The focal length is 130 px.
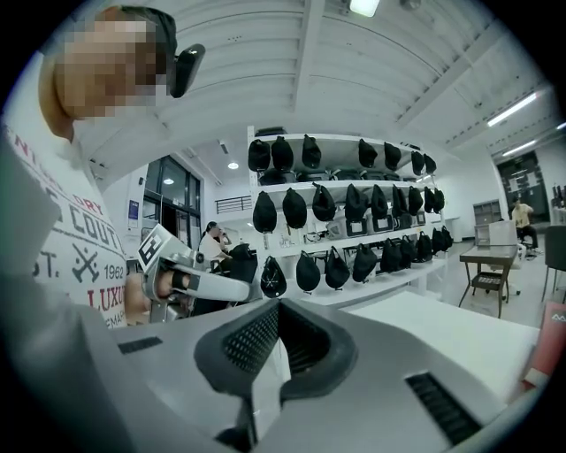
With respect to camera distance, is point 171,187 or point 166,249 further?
point 171,187

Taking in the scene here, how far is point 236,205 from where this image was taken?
6.273m

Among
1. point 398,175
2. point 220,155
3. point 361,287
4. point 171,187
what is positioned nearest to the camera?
point 361,287

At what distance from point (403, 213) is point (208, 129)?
2.378 metres

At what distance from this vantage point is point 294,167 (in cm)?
107.9

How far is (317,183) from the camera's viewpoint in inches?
33.59

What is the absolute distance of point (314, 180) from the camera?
1.043m

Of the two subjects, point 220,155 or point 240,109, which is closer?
point 240,109

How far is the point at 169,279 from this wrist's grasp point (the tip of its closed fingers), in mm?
163

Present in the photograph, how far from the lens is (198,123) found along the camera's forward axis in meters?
1.343

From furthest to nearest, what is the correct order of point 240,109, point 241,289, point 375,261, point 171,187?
point 171,187 > point 240,109 > point 375,261 > point 241,289

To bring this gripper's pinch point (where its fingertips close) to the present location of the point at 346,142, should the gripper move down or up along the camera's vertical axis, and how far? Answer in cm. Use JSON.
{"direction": "up", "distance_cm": 79.6}

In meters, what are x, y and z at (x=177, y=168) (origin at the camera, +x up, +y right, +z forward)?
(2.447, -4.221, 4.219)

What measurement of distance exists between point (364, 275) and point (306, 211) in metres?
0.568

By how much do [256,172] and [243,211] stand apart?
5.668 meters

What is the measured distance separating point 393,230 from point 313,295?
968 mm

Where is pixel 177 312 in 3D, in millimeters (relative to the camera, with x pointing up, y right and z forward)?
(-121, -155, 145)

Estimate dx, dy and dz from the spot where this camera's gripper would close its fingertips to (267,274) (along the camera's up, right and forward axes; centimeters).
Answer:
(-20.8, -8.6, 64.8)

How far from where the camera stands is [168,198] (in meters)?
3.702

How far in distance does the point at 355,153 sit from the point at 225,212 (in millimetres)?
6231

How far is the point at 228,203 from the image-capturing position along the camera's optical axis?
6.287m

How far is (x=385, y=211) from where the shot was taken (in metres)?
0.821

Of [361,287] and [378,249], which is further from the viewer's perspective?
[378,249]

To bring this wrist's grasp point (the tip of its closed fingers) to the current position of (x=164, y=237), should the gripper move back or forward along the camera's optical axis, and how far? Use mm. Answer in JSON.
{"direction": "forward", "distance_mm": 56}

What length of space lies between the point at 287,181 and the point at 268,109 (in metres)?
1.303

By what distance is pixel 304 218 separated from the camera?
2.678 ft

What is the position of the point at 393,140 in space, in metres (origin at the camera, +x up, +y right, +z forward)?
(1.695, 2.067, 1.814)
